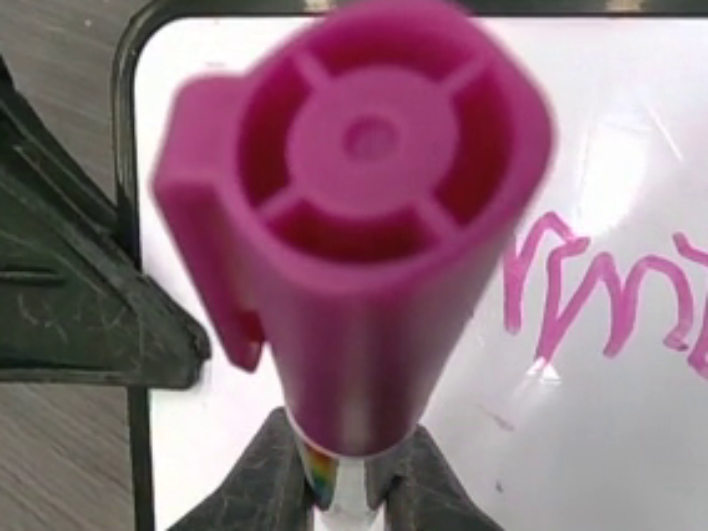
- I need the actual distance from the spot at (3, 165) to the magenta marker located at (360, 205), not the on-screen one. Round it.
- 7 inches
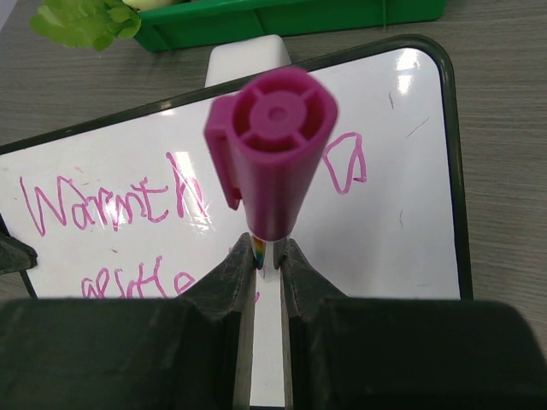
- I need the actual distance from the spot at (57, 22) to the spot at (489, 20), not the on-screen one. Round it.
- 16 inches
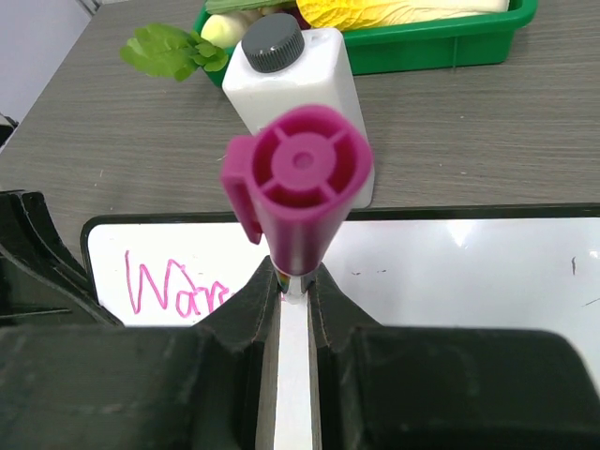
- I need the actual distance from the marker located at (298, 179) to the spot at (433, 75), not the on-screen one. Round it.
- 15 inches
